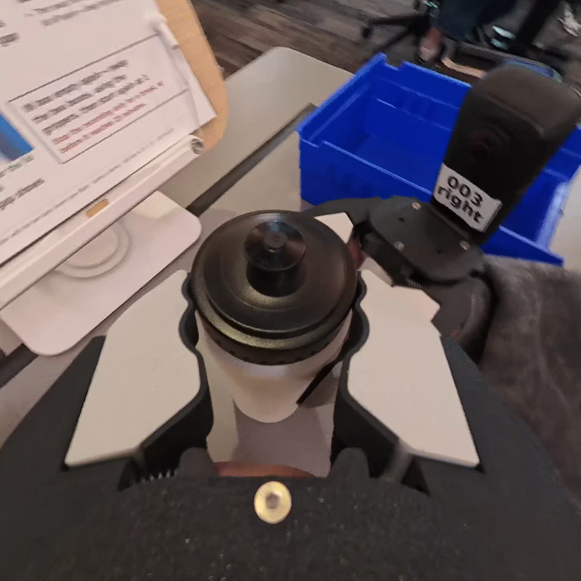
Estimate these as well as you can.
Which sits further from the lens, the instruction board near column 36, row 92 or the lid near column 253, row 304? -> The instruction board
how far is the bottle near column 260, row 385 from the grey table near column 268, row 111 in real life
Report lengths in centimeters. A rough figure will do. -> 51 cm
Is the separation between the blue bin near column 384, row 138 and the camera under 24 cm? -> No
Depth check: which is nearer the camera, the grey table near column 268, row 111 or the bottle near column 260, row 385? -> The bottle
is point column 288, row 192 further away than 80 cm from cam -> No
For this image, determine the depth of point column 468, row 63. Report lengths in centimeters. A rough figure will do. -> 128 cm
